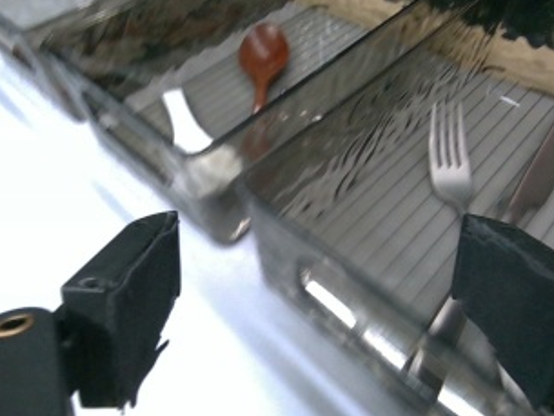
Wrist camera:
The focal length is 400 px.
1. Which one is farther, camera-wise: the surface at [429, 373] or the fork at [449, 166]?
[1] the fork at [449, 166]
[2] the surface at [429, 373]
1
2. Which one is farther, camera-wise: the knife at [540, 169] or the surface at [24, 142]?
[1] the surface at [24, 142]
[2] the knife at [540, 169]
1
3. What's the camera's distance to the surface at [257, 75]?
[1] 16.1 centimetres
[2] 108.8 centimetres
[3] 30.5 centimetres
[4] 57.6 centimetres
3
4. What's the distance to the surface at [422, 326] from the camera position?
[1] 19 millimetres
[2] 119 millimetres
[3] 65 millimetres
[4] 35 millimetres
2
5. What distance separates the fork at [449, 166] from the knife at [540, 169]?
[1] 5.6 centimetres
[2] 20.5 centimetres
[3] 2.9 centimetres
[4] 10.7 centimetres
1
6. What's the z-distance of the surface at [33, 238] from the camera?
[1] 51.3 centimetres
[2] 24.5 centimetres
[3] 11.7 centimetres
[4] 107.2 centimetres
2
